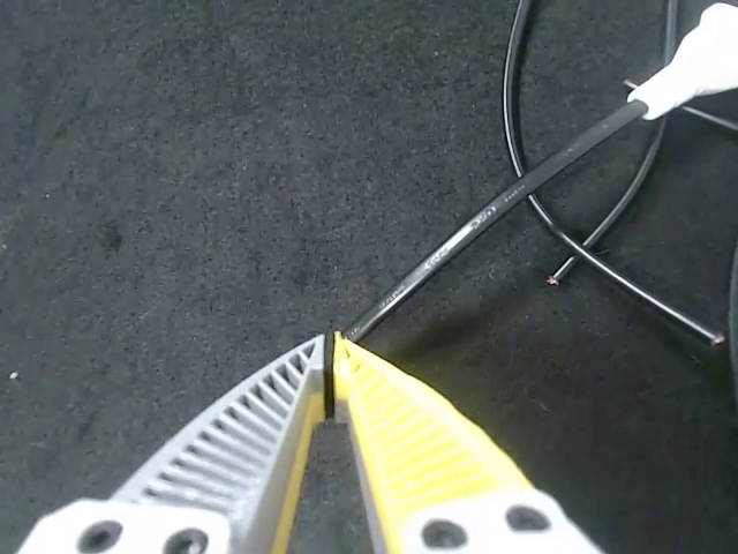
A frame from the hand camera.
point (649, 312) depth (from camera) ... 0.136 m
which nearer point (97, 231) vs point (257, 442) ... Point (257, 442)
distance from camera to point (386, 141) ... 0.162 m
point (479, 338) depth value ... 0.143 m
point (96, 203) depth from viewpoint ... 0.181 m
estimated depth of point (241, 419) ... 0.098 m
